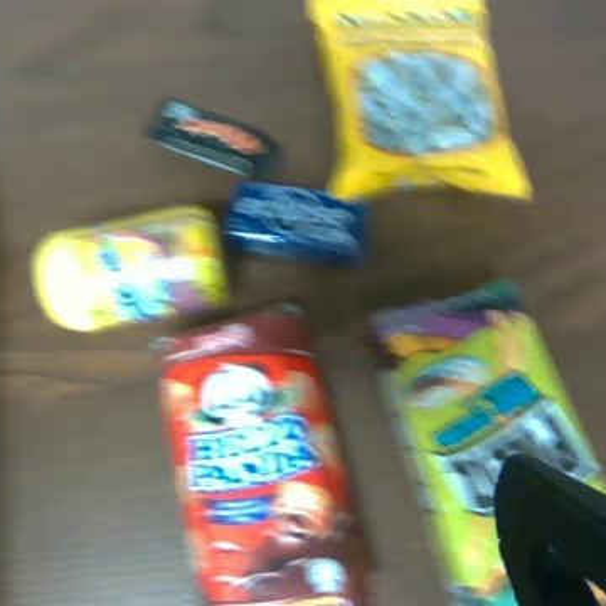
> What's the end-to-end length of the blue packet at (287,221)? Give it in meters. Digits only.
0.079
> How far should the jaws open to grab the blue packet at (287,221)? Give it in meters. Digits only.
0.040
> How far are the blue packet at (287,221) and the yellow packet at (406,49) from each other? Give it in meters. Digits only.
0.139
